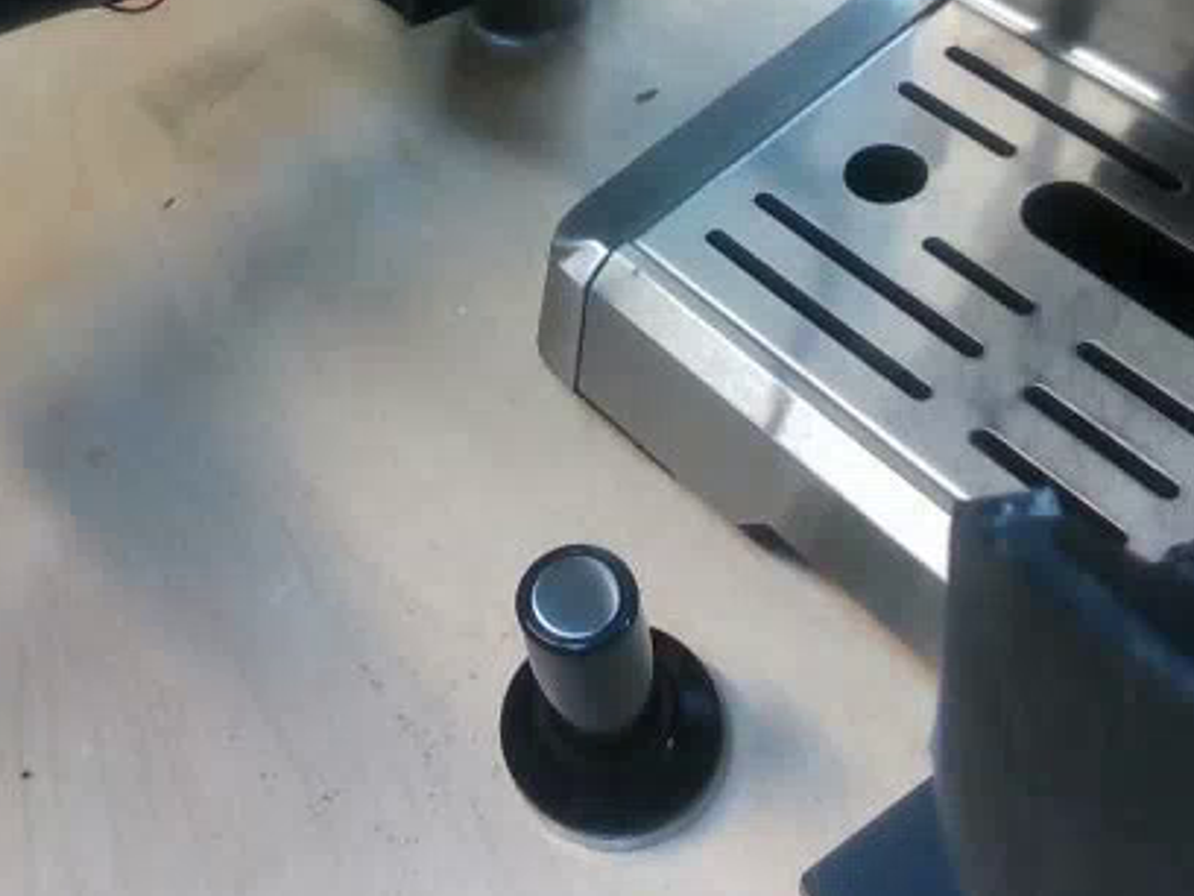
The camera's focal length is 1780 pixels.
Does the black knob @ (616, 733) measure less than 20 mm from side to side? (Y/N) N.
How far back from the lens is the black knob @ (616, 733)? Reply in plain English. Roughly 379 mm from the viewpoint.
